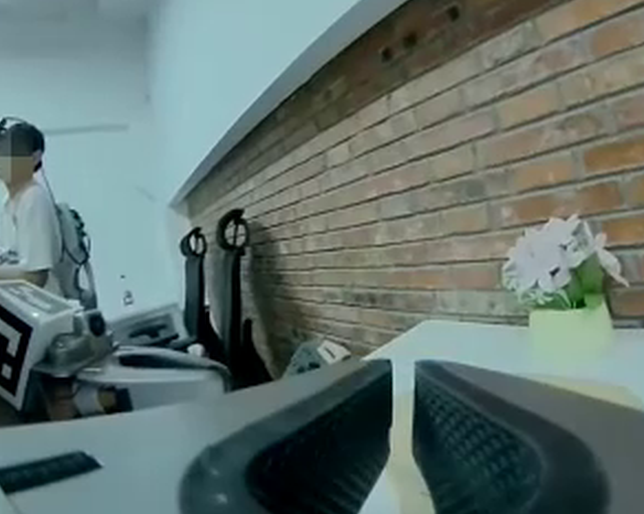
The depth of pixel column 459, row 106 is 55.8 centimeters.
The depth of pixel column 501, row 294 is 59.2 centimeters.
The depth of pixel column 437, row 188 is 65.4 centimeters.
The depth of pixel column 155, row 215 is 245.7 centimeters.
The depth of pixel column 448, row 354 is 57.2 centimeters.
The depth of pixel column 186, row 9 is 146.6 centimeters.
